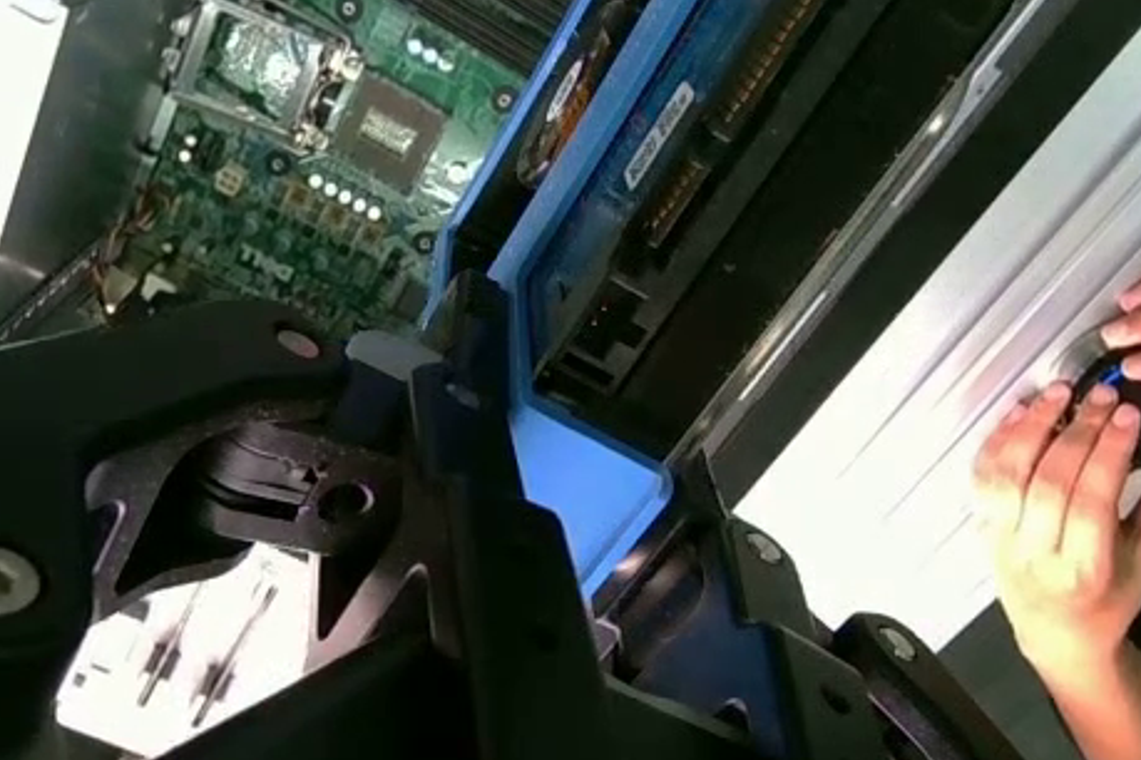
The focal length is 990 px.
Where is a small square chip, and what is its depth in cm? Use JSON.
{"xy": [389, 130], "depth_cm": 43.1}
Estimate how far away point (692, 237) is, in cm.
13.1
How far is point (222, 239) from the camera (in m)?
0.462
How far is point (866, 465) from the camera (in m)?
0.535
